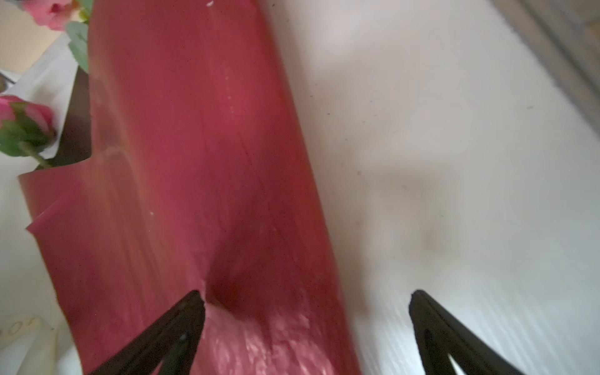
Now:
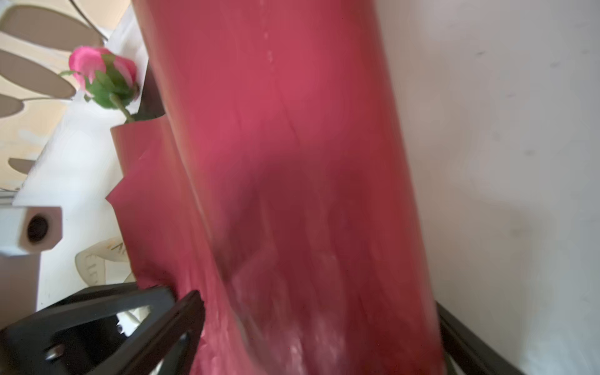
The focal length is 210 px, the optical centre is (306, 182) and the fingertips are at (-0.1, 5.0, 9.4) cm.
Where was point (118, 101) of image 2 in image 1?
[30, 148]
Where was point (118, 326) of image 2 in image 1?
out of view
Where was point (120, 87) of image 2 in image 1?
[33, 134]
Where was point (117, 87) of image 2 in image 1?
[29, 135]
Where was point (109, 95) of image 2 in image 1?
[19, 143]
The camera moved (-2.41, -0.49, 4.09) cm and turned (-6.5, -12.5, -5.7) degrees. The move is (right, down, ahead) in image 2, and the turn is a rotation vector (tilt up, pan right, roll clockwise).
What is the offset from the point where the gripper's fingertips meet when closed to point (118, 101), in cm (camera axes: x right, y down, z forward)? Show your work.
In image 1: (30, 148)
Lens distortion: small, but non-square pixels can throw off triangulation
Depth ~ 21.7 cm
Right of the camera ~ -19.5 cm
Down from the camera ~ -7.9 cm
From the fingertips = (right, down, depth) - fingertips = (-19.5, -7.9, 21.7) - (-0.1, 5.0, 9.4) = (-19.4, -12.9, 12.3) cm
Would closing now pinch that exact spot? no
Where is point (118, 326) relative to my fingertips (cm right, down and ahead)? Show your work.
In image 1: out of view, so can't triangulate
Depth ~ 16.6 cm
Right of the camera ~ -14.9 cm
Down from the camera ~ 10.6 cm
From the fingertips = (right, down, depth) - fingertips = (-14.9, 10.6, 16.6) - (-0.1, 5.0, 9.4) = (-14.8, 5.6, 7.2) cm
Would closing now pinch that exact spot? no
